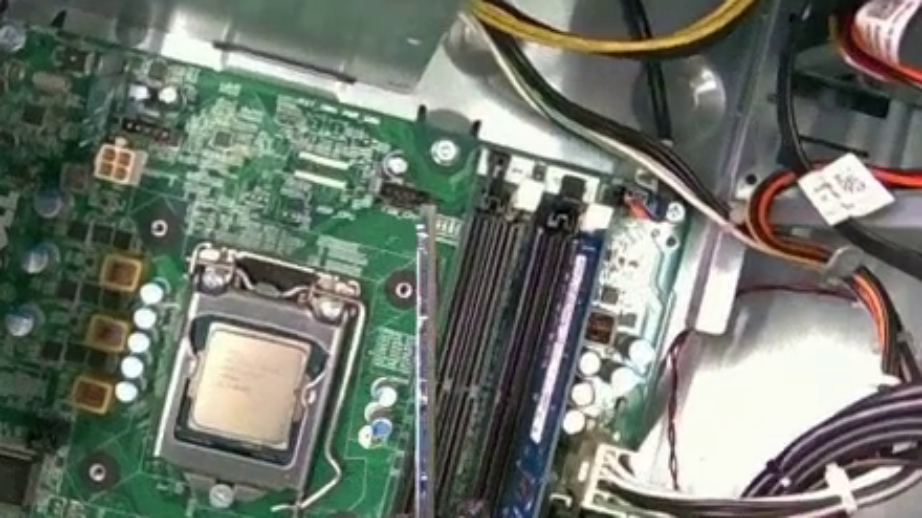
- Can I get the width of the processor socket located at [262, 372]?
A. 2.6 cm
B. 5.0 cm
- B.
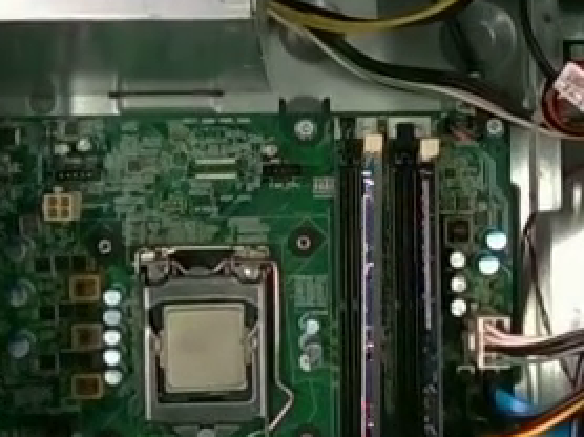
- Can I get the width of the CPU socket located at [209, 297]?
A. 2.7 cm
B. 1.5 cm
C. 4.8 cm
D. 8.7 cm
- C.
